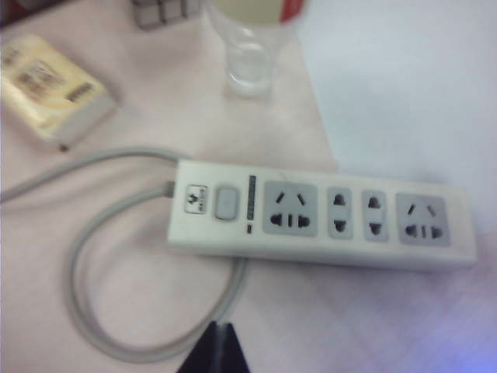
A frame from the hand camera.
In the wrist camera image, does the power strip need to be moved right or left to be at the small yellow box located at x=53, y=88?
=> left
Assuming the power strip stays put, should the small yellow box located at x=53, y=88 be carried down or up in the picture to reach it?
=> down
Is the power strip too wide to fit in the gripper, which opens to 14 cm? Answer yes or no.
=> no
